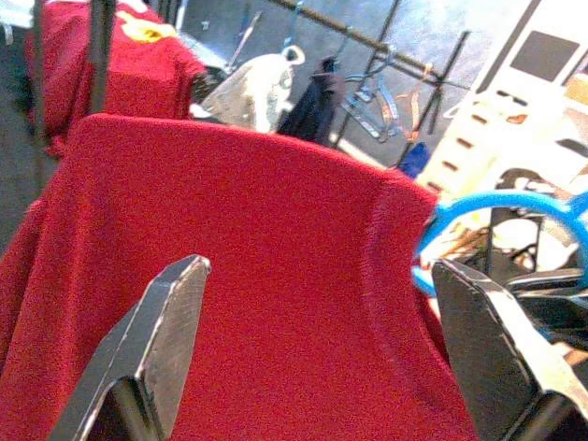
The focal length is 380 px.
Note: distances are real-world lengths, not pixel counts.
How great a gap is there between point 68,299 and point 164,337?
0.415 ft

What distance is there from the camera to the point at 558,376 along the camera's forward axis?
0.214 feet

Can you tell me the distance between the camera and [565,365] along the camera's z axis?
68 mm

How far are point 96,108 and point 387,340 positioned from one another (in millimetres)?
671

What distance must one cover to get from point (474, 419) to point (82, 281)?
0.17m

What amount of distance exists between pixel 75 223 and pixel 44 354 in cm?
6.3

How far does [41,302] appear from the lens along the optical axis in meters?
0.18

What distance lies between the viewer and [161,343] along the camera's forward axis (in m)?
0.07

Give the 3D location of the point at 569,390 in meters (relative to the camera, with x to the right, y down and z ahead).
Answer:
(0.047, 0.029, 0.063)

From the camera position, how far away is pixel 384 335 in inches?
5.25

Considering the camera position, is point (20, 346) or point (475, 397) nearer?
point (475, 397)

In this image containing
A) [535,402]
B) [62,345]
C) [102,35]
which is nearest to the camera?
[535,402]

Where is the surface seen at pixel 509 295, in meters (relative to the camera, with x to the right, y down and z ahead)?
(0.049, 0.017, 0.084)

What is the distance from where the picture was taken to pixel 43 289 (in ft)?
0.60

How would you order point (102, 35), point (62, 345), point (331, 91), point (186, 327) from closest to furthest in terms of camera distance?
point (186, 327)
point (62, 345)
point (102, 35)
point (331, 91)

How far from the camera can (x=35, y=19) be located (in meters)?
0.79

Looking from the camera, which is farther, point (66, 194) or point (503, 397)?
point (66, 194)

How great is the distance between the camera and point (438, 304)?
0.10 meters

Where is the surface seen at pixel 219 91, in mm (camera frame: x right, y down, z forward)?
(-154, -267, 771)

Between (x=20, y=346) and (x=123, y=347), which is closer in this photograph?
(x=123, y=347)

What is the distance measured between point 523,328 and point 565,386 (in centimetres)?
1.3

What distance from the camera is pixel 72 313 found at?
0.17 meters

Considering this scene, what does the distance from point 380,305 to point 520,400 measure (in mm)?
67
